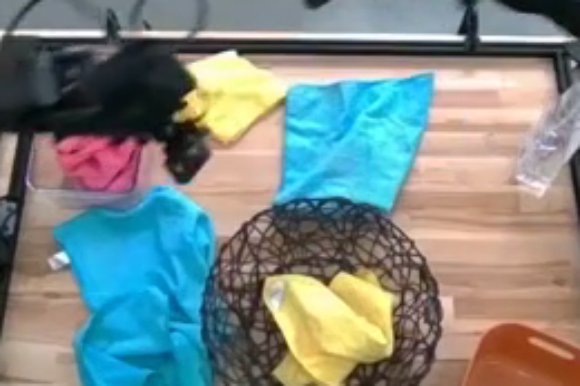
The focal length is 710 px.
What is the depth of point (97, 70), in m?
0.71
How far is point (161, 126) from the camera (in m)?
0.83
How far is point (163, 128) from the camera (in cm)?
83.3
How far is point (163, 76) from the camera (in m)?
0.72
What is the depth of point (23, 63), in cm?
69.4
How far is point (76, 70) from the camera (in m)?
0.72
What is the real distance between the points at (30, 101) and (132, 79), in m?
0.10
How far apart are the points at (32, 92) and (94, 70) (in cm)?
6.7
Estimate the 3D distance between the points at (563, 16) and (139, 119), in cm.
44.8
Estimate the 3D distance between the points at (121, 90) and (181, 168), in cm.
13.6
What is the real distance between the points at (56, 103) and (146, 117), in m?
0.13
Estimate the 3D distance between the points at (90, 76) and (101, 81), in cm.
1.9
